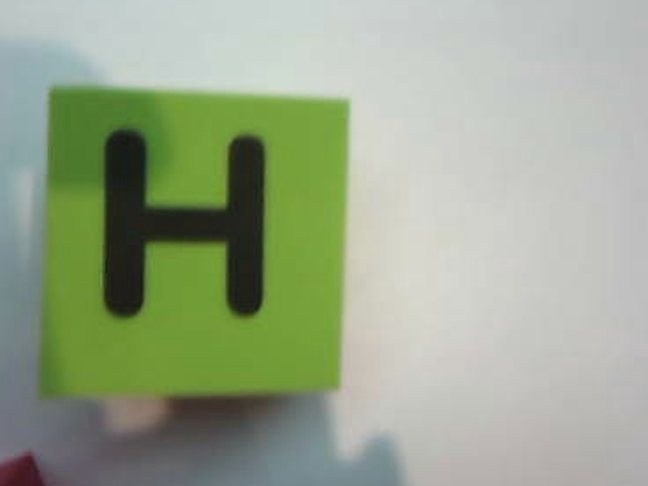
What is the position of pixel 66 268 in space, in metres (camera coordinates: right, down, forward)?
(-0.043, 0.004, 0.136)

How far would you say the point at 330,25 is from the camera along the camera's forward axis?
0.190 metres

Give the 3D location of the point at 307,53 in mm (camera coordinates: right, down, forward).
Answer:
(-4, -45, 190)

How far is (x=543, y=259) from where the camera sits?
0.198 meters

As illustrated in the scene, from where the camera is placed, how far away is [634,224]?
20.1cm

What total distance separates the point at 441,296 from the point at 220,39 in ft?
0.265

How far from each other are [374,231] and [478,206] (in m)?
0.027

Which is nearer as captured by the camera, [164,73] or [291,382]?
[291,382]

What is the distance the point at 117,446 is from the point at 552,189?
0.396 feet

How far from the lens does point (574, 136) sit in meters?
0.199

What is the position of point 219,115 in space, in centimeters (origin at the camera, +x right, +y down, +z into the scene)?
(-1.8, -2.2, 13.8)

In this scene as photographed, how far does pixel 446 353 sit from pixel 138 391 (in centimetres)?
8.4

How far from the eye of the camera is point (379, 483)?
19.4cm

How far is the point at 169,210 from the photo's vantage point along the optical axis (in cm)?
13.8

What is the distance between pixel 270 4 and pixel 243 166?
6.6 cm

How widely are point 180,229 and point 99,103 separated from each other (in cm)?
2.5

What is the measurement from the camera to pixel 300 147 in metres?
0.140

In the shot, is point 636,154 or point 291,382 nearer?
point 291,382

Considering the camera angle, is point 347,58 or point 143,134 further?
point 347,58

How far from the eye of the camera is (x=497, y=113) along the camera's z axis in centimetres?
19.6

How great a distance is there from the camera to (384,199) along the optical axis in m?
0.193
